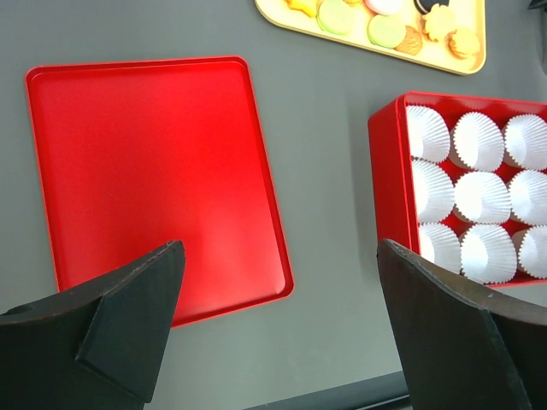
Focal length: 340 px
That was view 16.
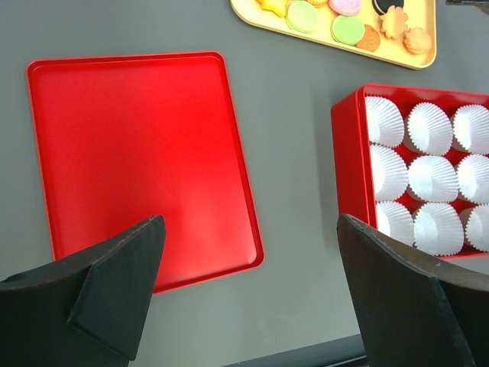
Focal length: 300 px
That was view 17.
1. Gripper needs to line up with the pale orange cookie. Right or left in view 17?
right
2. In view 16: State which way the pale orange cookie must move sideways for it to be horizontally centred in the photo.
left
